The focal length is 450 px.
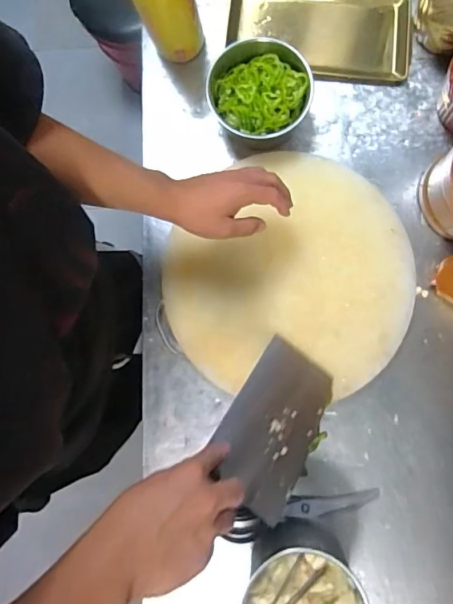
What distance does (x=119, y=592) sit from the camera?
0.409 metres

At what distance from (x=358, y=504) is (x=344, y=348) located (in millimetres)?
219

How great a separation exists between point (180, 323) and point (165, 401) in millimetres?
116

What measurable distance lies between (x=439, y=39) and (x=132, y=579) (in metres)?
0.780

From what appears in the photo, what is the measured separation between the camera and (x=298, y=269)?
2.164ft

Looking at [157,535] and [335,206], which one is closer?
[157,535]

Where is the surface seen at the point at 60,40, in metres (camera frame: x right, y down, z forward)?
(-0.616, -0.968, 1.517)

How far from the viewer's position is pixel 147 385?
2.379ft

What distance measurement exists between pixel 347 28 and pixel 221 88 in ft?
0.940

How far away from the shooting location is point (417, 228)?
68.7 cm

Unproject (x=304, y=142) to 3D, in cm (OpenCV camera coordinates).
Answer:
(12.8, -26.5, 68.7)

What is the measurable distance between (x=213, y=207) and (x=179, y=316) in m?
0.229

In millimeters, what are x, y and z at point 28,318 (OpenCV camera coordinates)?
(-166, 7, 404)

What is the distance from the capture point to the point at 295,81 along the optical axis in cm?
60.5

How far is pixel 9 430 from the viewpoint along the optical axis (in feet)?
1.304

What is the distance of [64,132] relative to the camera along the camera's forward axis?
16.19 inches

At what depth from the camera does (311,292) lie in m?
0.658

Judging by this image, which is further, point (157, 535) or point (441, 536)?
point (441, 536)

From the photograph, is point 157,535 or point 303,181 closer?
point 157,535

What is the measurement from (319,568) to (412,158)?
0.580 metres

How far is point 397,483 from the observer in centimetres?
70.2
